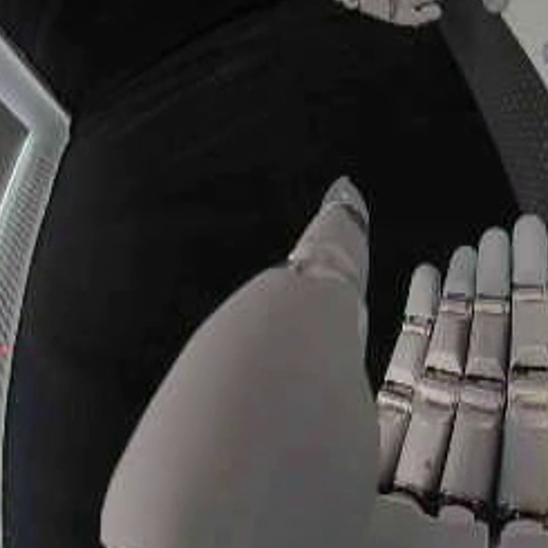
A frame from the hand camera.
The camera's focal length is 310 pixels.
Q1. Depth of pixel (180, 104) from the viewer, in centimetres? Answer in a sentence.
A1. Seen from the camera, pixel (180, 104) lies at a depth of 125.0 cm.

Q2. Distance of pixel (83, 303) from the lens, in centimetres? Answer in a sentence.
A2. From the viewpoint of this photo, pixel (83, 303) is 106.4 cm away.

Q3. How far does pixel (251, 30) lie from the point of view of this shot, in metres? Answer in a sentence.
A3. Pixel (251, 30) is at a depth of 1.273 m.

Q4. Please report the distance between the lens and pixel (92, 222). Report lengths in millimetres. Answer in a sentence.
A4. The distance from the camera to pixel (92, 222) is 1213 mm.

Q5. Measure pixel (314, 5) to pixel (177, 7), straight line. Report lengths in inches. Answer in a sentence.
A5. In the real scene, pixel (314, 5) and pixel (177, 7) are separated by 25.4 in, point to point.

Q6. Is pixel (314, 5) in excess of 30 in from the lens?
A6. Yes.

